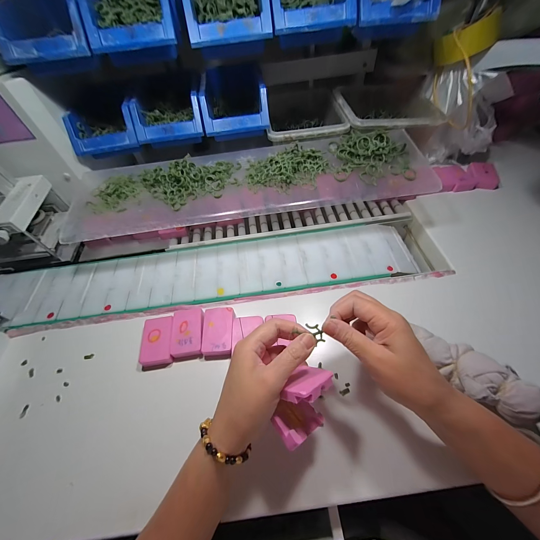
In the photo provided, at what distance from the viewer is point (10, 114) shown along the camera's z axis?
402 millimetres

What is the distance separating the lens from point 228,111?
0.55 meters

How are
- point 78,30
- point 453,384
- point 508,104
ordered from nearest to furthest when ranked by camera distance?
point 453,384, point 78,30, point 508,104

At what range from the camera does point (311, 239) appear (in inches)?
18.22

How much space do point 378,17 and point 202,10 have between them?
26.9 cm

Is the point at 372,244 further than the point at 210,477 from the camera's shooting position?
Yes

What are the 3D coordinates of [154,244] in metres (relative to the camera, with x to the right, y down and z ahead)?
(-0.233, -0.052, 0.497)

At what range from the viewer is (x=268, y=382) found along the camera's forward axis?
210 millimetres

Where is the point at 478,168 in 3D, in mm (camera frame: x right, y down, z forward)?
(469, -228, 550)

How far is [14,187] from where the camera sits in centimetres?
45.6

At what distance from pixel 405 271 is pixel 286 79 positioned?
1.651 feet

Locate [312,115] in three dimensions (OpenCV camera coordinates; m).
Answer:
(0.105, -0.380, 0.602)

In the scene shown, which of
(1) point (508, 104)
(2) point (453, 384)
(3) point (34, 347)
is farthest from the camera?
(1) point (508, 104)

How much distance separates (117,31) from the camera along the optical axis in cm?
35.6

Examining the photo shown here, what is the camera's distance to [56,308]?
415 mm

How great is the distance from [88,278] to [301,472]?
1.503ft

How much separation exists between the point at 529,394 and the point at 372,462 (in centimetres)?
17.6

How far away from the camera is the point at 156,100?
49.7cm

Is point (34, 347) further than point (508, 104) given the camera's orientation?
No

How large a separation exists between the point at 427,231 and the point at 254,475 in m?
0.49

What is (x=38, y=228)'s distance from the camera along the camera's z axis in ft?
1.62

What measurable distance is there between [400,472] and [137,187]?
1.787ft

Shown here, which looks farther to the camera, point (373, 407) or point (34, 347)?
point (34, 347)
